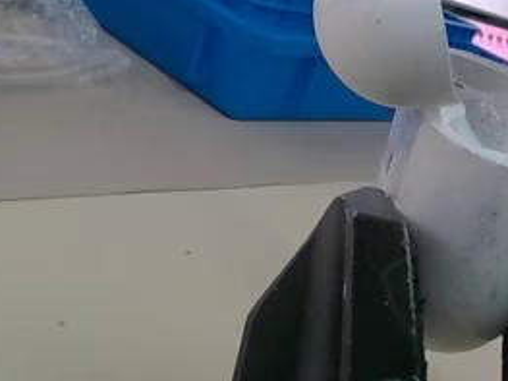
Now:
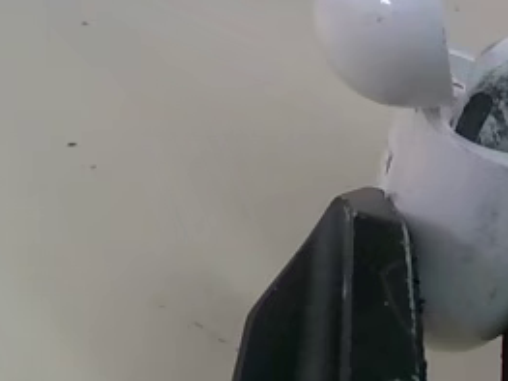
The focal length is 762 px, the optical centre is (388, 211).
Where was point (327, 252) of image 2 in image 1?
on the gripper
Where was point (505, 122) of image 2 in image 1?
moved
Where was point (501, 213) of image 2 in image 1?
moved
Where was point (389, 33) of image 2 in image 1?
moved
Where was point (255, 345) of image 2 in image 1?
on the gripper
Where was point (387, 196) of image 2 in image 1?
on the gripper
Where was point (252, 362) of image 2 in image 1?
on the gripper
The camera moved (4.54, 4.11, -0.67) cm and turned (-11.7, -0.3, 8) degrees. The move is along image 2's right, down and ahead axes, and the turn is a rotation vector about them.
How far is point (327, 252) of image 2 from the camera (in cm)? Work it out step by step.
Match in image 1: it moves with the camera, so can't triangulate
Estimated depth: about 7.2 cm
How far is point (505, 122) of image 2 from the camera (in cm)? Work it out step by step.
Match in image 1: it moved, so can't triangulate
Estimated depth: about 7.8 cm
